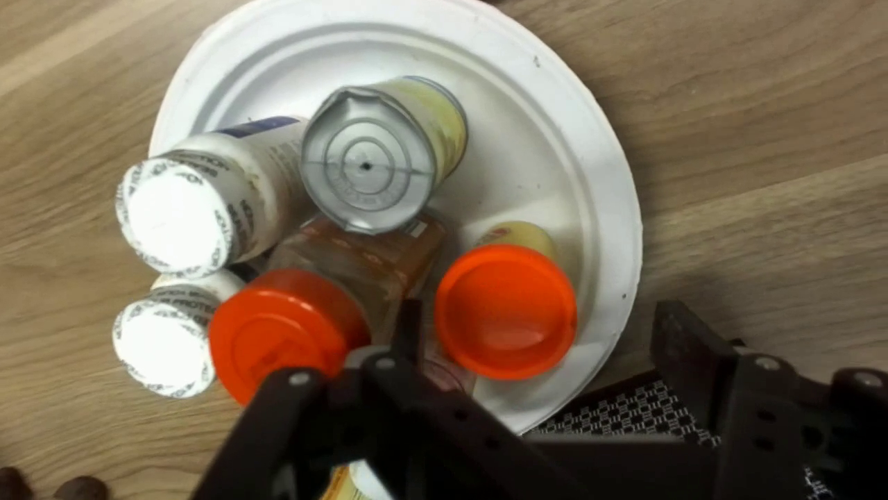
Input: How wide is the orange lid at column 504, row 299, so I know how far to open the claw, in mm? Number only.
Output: 47
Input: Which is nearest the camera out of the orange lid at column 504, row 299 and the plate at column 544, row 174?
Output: orange lid
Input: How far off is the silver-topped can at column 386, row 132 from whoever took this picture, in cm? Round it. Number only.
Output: 15
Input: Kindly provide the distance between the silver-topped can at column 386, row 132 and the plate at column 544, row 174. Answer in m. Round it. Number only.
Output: 0.08
